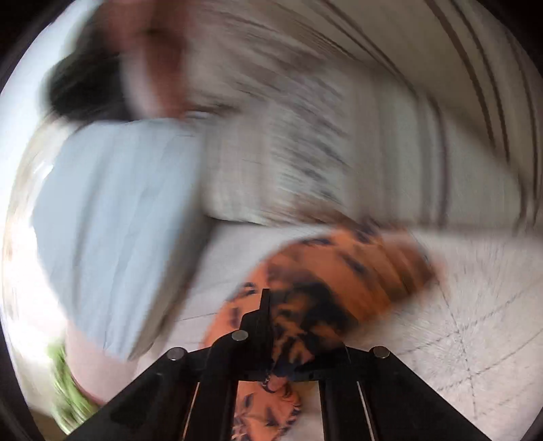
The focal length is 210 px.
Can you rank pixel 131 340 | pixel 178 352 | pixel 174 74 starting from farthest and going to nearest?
pixel 174 74 > pixel 131 340 > pixel 178 352

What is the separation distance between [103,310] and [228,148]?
10.28 inches

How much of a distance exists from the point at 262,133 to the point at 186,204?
4.77 inches

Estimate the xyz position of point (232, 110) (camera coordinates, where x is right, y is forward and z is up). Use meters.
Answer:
(-0.046, 0.197, 0.139)

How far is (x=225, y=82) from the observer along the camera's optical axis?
192mm

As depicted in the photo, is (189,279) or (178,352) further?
(189,279)

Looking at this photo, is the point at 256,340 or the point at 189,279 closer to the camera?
the point at 256,340

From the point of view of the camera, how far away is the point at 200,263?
0.252 m

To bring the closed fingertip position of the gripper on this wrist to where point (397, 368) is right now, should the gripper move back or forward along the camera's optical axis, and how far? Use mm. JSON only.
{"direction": "back", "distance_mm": 75}

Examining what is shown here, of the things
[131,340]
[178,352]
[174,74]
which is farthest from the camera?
[174,74]

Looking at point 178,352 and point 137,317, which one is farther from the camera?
point 137,317

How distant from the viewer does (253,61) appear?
0.491 feet

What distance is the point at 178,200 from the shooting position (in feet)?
0.706

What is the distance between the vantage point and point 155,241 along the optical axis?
21.0cm

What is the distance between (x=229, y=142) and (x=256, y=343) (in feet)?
0.596

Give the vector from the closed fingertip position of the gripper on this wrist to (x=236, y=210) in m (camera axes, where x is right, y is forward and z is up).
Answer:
(-0.039, 0.075, 0.061)

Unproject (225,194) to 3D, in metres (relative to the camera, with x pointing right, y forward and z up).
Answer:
(-0.050, 0.205, 0.041)

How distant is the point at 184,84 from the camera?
9.91 inches

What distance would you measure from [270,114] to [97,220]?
0.256 m

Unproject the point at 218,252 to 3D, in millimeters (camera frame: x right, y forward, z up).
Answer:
(-65, 235, -20)

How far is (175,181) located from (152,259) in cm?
9.4

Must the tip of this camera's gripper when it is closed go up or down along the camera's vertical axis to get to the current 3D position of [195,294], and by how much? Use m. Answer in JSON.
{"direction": "down", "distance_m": 0.037}

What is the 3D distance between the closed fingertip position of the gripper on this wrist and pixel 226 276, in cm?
9.2

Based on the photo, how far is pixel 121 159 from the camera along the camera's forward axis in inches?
8.47

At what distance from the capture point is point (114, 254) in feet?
0.662

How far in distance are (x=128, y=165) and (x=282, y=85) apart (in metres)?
0.218

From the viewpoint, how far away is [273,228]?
19.2 cm
